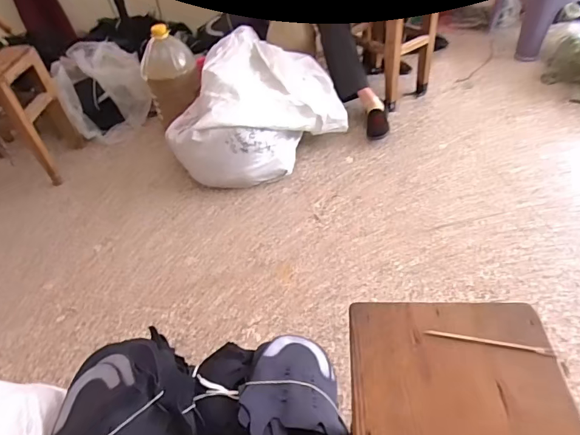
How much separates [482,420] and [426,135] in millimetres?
1218

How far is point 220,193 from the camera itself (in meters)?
1.374

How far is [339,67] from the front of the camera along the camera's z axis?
5.380 feet

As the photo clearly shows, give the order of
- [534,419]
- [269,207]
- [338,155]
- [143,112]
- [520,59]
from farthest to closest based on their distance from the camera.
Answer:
[520,59] → [143,112] → [338,155] → [269,207] → [534,419]

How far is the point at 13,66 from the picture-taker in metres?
1.251

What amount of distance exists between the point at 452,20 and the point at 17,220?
2.107 m

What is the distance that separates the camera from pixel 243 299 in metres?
1.072

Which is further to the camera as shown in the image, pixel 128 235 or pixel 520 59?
pixel 520 59

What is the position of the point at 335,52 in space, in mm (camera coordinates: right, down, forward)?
(174, -633, 1622)

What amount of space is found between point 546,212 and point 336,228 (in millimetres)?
589

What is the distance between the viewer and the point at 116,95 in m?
1.620

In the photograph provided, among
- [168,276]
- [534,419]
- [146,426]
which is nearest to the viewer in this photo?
[534,419]

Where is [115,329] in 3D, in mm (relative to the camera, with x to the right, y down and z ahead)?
(-428, 274, 1030)

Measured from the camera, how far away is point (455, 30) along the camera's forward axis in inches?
82.10

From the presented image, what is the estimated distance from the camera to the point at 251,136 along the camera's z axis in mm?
1294

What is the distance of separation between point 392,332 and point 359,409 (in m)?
0.105

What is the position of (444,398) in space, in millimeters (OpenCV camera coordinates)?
(167, 195, 458)

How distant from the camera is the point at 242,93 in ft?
4.345

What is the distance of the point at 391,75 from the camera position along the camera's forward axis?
5.111 ft

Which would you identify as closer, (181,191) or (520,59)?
(181,191)

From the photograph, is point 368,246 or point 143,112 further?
point 143,112

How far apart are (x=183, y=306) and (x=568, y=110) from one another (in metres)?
1.526

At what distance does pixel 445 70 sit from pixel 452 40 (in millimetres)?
267
